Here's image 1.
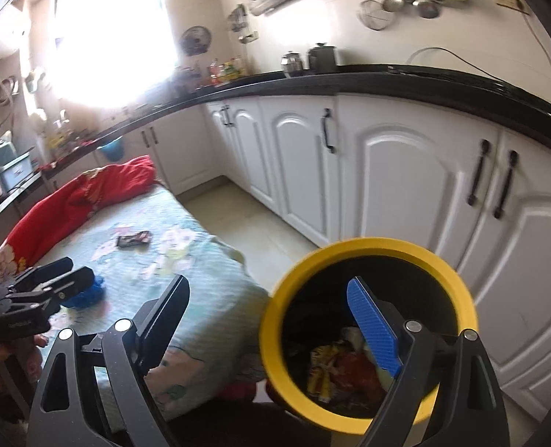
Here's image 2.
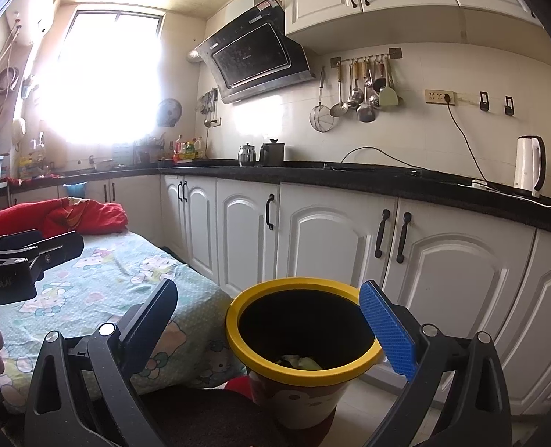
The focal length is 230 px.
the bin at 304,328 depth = 0.47 m
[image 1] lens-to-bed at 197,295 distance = 0.24 m
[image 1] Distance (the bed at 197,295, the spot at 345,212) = 0.54 m
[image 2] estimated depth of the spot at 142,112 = 1.73 m
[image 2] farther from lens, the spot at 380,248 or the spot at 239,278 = the spot at 239,278
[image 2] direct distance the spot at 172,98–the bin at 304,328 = 2.36 m
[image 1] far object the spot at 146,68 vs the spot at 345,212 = the spot at 146,68
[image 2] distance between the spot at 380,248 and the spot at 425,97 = 0.82 m
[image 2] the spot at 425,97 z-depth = 0.77 m
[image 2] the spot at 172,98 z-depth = 1.89 m
